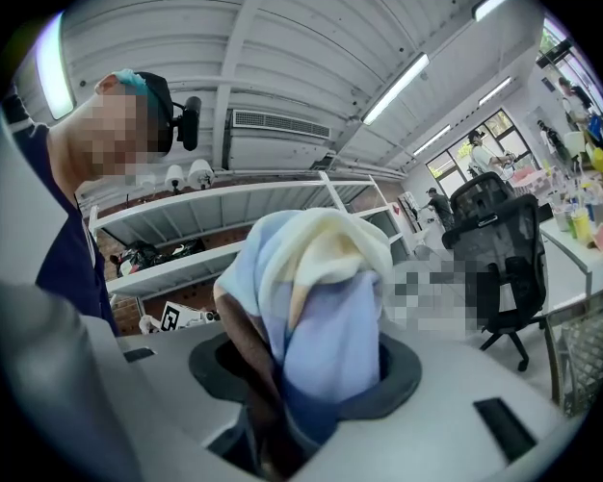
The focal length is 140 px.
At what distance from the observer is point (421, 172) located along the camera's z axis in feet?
11.707

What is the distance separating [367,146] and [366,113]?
1.427m

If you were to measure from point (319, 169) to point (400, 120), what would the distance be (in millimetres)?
2004

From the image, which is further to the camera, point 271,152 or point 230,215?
point 271,152

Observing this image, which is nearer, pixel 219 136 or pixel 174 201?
pixel 174 201

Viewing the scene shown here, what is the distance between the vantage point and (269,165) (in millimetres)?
1754

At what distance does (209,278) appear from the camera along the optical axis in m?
1.197

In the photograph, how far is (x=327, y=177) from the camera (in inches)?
56.16

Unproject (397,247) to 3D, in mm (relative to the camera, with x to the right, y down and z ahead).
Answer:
(1400, 100, 1891)

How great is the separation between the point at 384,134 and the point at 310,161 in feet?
6.179

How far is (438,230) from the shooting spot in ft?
10.360

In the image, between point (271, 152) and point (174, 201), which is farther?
point (271, 152)

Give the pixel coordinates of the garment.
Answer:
(320,302)

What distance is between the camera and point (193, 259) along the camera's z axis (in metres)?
0.679

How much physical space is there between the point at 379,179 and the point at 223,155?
3723mm

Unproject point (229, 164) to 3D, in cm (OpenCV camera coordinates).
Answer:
(-83.5, -87.9, 148.3)

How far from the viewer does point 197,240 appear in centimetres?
77.0

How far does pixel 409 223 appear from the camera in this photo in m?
3.381
